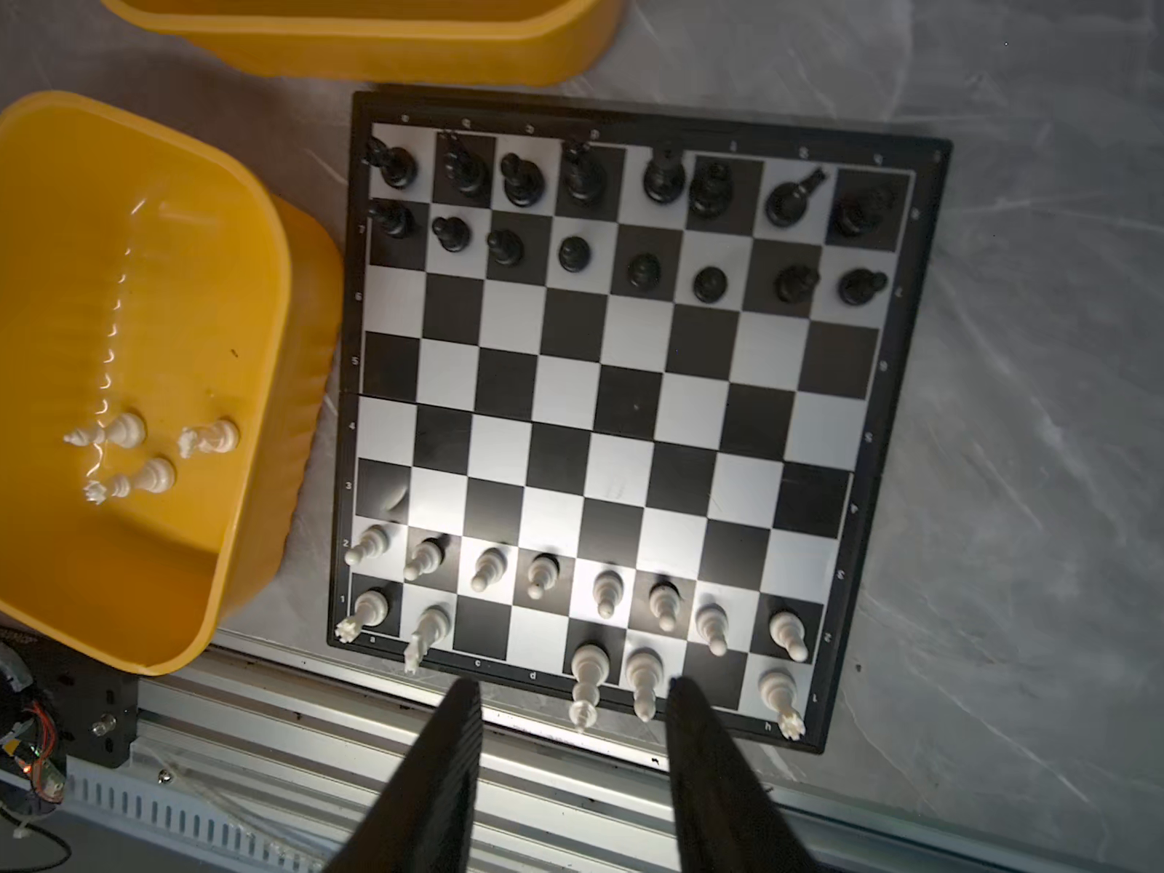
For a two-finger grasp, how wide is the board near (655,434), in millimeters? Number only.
280
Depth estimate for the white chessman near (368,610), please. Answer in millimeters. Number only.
272
